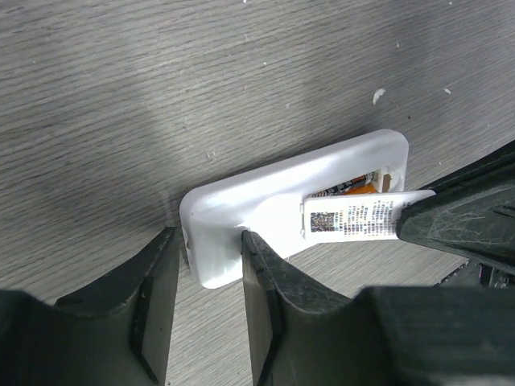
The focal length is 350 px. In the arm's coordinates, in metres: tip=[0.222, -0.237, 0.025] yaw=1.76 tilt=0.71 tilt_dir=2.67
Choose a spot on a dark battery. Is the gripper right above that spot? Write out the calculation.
Dark battery: pixel (363, 180)
Where the gripper would land: (207, 236)
Error right in the image ~ 0.085 m
Error up in the image ~ 0.016 m
Image right, in the arm's axes = (cos(yaw), sin(yaw)) = (cos(1.76), sin(1.76)) = (-0.188, 0.982)
Image up, in the arm's axes = (-sin(yaw), cos(yaw)) = (-0.982, -0.188)
Move = error right * image right + error up * image up = 0.085 * (-0.188, 0.982) + 0.016 * (-0.982, -0.188) = (-0.032, 0.080) m
Goal = tip + move = (0.222, -0.237) + (-0.032, 0.080) = (0.190, -0.157) m
Distance to move = sqrt((-0.032)**2 + 0.080**2) = 0.086 m
Lined up (within 0.02 m)? 0.086 >= 0.02, so no
